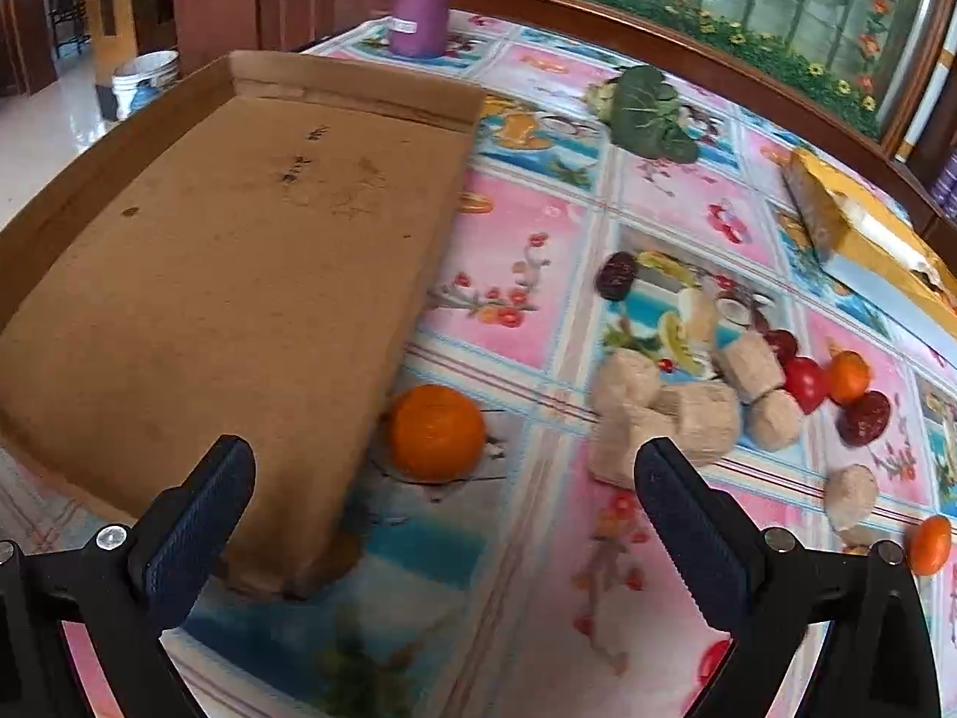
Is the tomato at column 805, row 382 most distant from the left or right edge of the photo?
Left.
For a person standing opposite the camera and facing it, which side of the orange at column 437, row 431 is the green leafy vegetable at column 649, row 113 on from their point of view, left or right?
Left.
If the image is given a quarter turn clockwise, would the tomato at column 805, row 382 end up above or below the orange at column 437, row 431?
Below.
